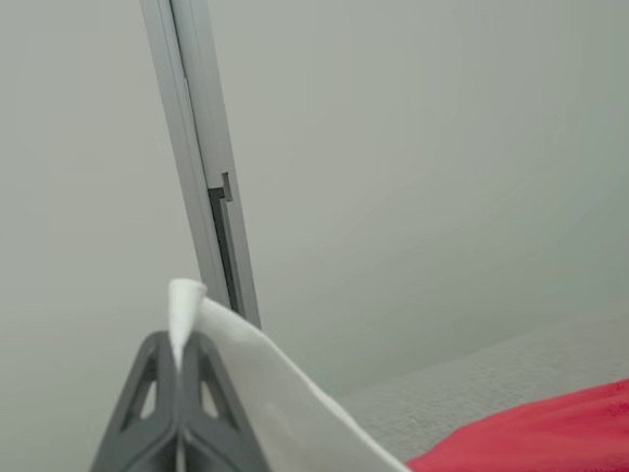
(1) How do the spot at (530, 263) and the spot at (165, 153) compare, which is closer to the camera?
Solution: spot at (165, 153)
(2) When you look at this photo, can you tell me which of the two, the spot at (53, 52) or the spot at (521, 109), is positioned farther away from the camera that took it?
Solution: spot at (521, 109)
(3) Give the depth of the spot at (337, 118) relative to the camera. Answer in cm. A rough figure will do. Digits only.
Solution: 68
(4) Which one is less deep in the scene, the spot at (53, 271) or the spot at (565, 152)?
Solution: spot at (53, 271)
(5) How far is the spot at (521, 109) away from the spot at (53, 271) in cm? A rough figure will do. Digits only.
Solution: 63
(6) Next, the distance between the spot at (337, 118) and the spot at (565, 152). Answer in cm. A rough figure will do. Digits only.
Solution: 35
